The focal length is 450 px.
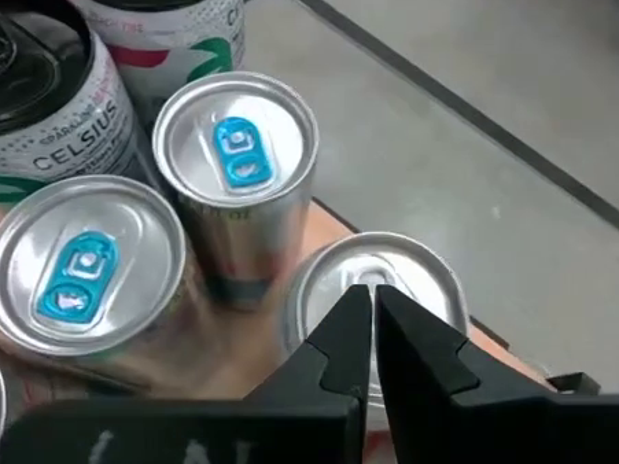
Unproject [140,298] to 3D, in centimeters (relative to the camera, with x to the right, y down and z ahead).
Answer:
(-4.5, 1.8, 12.2)

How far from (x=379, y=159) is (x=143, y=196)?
1.39m

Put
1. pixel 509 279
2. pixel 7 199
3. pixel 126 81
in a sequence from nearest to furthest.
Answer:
pixel 7 199 → pixel 126 81 → pixel 509 279

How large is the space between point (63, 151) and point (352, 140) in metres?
1.41

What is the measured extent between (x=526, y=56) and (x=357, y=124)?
81.4 centimetres

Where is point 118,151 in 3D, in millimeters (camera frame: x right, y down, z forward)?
(-59, -25, 142)

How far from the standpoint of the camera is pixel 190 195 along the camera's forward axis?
0.431 feet

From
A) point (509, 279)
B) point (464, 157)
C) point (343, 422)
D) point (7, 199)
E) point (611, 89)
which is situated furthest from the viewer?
point (611, 89)

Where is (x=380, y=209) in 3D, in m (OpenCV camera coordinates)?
(0.226, -0.071, 1.391)

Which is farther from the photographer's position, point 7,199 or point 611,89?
point 611,89

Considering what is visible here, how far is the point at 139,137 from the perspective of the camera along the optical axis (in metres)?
0.15

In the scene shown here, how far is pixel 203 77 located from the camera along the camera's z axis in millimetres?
148

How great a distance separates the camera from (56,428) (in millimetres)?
34

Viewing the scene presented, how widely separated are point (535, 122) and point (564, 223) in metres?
0.41

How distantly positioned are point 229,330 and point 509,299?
1.24m

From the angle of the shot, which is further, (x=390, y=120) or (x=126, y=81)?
(x=390, y=120)

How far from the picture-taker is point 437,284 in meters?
0.14

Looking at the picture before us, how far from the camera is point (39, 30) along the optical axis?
130 mm

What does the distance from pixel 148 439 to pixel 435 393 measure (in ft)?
0.14

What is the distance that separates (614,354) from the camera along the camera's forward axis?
4.096 ft

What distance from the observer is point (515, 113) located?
161.0 centimetres

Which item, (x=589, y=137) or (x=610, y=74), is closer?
(x=589, y=137)

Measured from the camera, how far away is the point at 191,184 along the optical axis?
0.14 meters
